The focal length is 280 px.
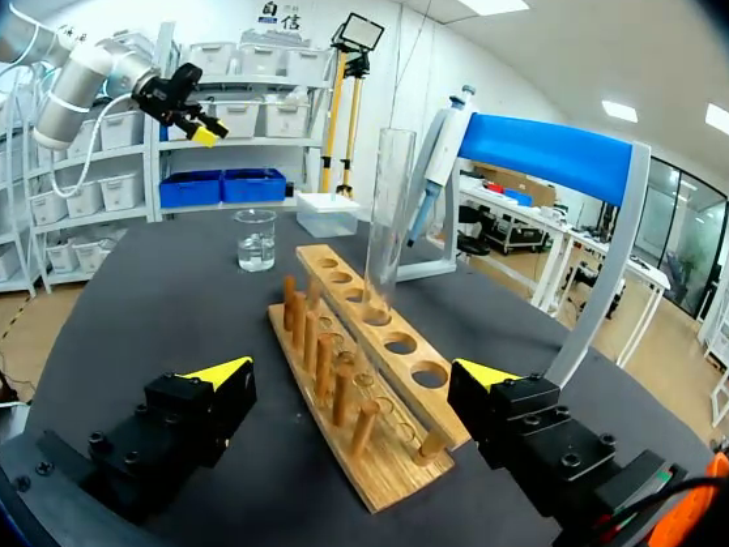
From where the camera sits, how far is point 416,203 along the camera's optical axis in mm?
375

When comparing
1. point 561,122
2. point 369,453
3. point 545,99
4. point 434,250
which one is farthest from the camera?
point 561,122

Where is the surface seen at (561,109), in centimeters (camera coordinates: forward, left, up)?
(363.7, -390.8, 316.6)

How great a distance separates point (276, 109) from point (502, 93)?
3.231 m

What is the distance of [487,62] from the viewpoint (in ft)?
8.348

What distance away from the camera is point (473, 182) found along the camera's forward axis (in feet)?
6.654

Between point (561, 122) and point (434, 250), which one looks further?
point (561, 122)

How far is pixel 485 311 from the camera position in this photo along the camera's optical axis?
378 millimetres

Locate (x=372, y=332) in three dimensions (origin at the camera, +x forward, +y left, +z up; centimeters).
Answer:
(17.8, -0.6, -3.9)

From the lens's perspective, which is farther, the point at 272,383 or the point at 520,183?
the point at 520,183

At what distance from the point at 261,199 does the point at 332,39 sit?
1180mm

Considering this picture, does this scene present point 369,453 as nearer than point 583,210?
Yes

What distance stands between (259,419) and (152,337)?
16.5 cm

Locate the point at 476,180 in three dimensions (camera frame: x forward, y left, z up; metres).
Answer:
(2.029, -0.916, 0.748)

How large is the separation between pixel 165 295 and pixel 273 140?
4.991ft

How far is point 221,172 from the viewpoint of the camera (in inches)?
71.00

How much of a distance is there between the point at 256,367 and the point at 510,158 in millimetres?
342

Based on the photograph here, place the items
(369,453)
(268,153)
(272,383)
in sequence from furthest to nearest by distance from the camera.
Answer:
(268,153)
(272,383)
(369,453)

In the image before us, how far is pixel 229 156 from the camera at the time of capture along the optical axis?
1.902m

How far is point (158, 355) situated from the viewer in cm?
21.4

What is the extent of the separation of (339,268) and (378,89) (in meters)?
2.597

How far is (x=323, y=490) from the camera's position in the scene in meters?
0.143

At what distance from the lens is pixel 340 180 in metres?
2.400
